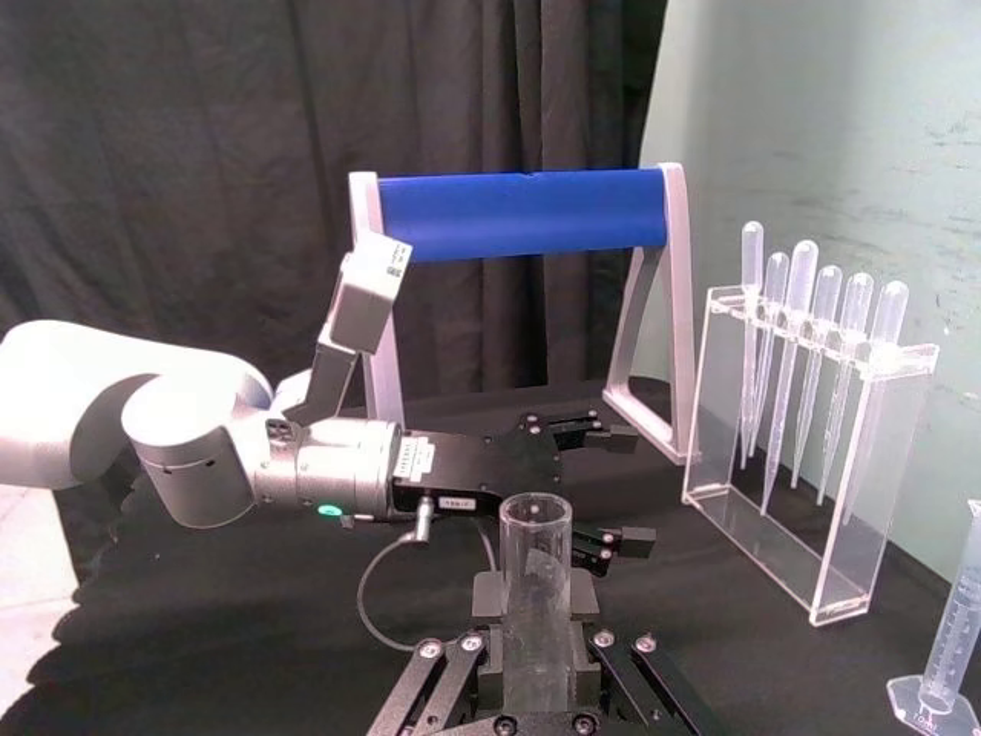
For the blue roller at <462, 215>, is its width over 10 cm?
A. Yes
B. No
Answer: B
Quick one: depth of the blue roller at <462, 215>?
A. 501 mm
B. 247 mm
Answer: A
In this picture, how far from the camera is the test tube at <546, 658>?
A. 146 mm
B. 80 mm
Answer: A
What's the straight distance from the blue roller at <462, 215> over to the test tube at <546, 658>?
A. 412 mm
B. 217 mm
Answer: A
